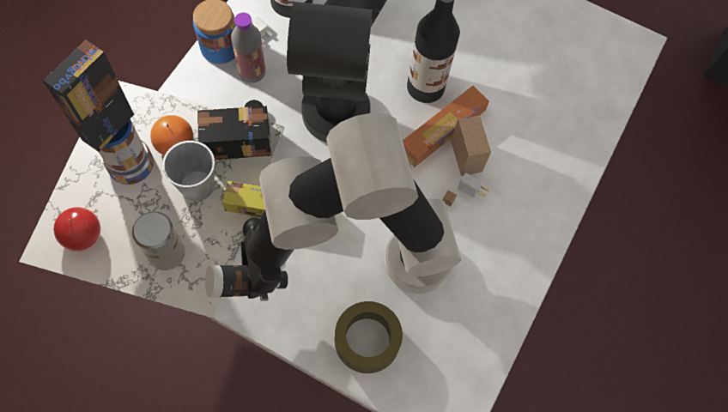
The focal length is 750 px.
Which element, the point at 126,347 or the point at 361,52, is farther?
the point at 126,347

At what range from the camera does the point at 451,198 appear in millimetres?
1387

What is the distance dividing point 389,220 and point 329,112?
1.373ft

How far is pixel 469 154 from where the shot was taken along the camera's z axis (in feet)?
4.418

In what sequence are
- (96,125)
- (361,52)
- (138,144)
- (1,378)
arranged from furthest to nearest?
(1,378) > (138,144) > (96,125) > (361,52)

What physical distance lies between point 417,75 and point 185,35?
115.1 cm

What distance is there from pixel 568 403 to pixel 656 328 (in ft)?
1.073

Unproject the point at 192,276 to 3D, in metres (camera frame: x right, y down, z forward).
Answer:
(-0.301, 0.124, 1.327)

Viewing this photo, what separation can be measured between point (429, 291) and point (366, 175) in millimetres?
497

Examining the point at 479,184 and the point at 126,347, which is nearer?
the point at 479,184

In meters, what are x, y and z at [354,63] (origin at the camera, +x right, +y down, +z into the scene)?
(-0.013, -0.193, 1.020)

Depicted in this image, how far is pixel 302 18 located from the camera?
1012mm

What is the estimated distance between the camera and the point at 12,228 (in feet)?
6.749

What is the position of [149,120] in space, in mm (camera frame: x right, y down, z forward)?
(-409, -163, 1440)

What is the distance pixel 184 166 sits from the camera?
1.374 metres

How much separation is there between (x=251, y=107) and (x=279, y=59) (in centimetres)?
17.5

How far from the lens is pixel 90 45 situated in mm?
1109

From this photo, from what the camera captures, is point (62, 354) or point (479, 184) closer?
point (479, 184)

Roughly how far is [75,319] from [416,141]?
1103mm

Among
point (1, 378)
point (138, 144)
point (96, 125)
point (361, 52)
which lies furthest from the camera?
point (1, 378)

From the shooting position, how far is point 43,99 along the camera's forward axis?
221.1cm

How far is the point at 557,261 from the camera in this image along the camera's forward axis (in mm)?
1369

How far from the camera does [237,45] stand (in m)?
1.375
